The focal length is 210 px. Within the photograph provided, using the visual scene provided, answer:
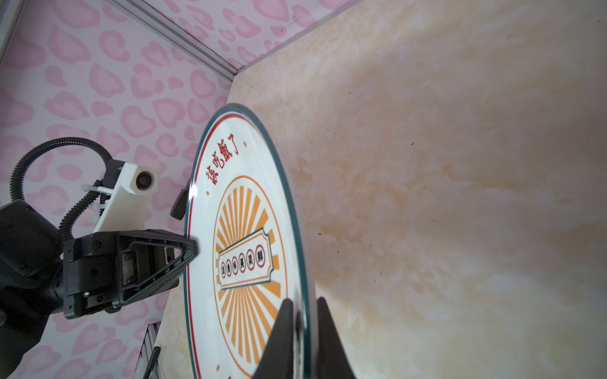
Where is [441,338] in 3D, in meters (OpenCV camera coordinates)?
(0.101, 0.099, 0.152)

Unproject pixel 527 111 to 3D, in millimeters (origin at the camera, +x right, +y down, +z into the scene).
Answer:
(158, -52, 147)

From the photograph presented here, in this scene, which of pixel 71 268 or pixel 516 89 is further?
pixel 71 268

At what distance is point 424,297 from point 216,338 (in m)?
0.167

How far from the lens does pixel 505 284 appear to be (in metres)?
0.135

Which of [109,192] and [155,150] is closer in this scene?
[109,192]

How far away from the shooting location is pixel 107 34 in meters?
0.476

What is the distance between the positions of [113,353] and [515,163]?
0.879 meters

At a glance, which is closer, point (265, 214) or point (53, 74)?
point (265, 214)

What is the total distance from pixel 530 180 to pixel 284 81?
36.3 centimetres

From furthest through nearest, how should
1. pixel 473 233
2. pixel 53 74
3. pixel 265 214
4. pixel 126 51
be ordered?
pixel 126 51, pixel 53 74, pixel 473 233, pixel 265 214

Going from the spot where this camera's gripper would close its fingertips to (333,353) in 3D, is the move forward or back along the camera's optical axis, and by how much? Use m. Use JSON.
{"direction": "back", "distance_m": 0.031}

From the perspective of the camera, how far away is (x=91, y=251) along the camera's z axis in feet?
0.623

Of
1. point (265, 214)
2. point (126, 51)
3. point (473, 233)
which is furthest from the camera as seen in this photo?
point (126, 51)

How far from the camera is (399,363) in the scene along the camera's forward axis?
6.52 inches

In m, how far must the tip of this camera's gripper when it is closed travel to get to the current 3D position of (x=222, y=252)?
0.105

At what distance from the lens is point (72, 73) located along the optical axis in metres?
0.452

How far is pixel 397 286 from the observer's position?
179 mm

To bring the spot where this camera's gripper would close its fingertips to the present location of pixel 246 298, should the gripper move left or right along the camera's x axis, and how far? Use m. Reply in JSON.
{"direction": "left", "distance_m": 0.036}

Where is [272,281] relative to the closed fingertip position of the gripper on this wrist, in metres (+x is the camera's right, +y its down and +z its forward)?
(-0.015, -0.004, 0.023)

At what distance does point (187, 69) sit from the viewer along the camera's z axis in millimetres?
585

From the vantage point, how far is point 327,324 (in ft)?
0.248

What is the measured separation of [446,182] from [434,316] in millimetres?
97

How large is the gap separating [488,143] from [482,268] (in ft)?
0.282

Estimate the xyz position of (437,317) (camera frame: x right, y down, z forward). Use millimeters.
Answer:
(100, 87, 156)

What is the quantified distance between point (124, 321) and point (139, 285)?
1.784 feet

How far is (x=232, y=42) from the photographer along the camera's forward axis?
1.737ft
